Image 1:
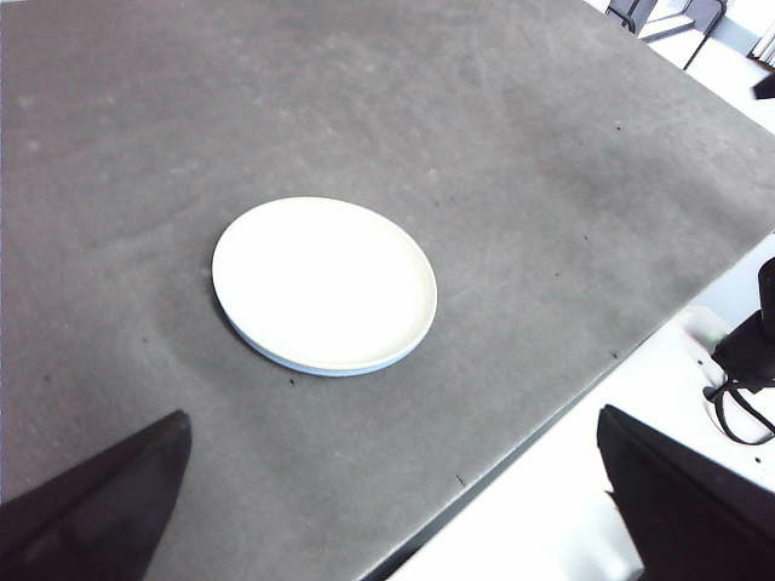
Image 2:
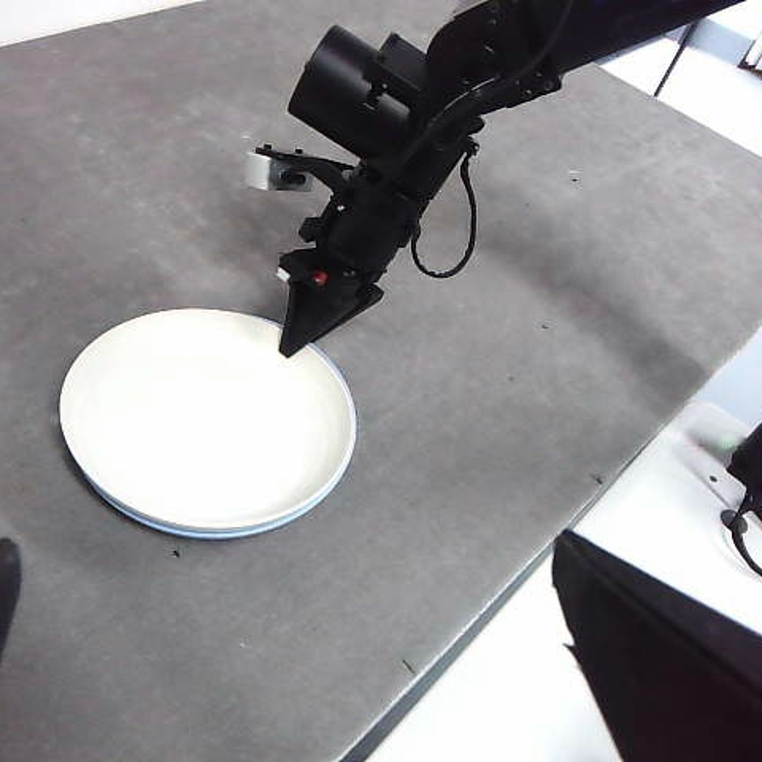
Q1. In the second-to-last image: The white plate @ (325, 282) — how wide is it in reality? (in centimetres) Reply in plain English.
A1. I'd say 20.8 centimeters.

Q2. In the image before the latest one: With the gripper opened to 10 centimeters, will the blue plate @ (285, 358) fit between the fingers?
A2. Nope.

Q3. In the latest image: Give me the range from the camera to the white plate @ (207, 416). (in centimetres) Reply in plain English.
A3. About 52.7 centimeters from the camera.

